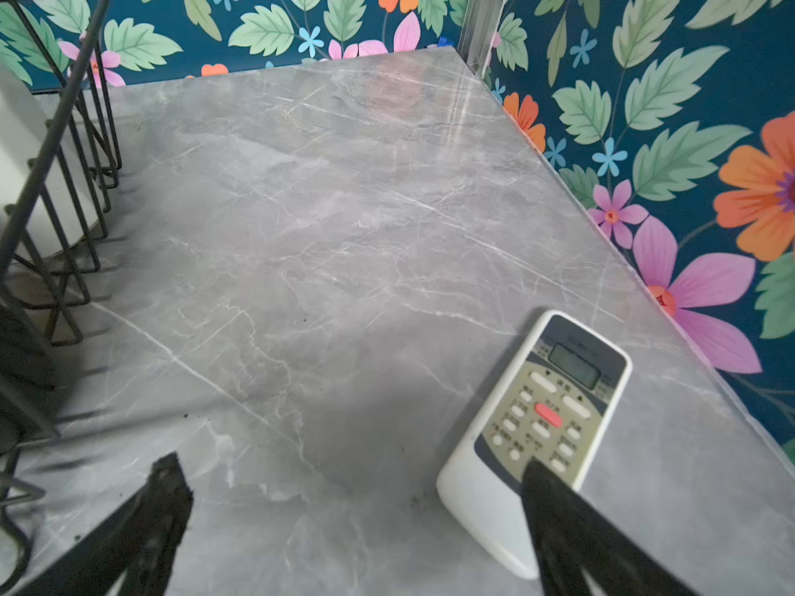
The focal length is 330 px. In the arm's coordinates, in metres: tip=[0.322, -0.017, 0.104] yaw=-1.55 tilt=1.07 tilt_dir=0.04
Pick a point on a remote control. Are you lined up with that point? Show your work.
Remote control: pixel (538, 428)
Going straight down, the gripper lands at: (354, 503)
Gap right in the picture ≈ 0.097 m
Gap up in the picture ≈ 0.029 m
Picture right, in the arm's axes = (cos(yaw), sin(yaw)) = (cos(-1.55), sin(-1.55)) = (0.021, -1.000)
Picture up, in the arm's axes = (-sin(yaw), cos(yaw)) = (1.000, 0.021)
Move = gap right × picture right + gap up × picture up = 0.097 × (0.021, -1.000) + 0.029 × (1.000, 0.021) = (0.031, -0.096) m
New position = tip + move = (0.322, -0.017) + (0.031, -0.096) = (0.353, -0.113) m
Length of the move = √(0.031² + (-0.096)²) = 0.101 m
Lined up (within 0.02 m)? 0.101 ≥ 0.02, so no
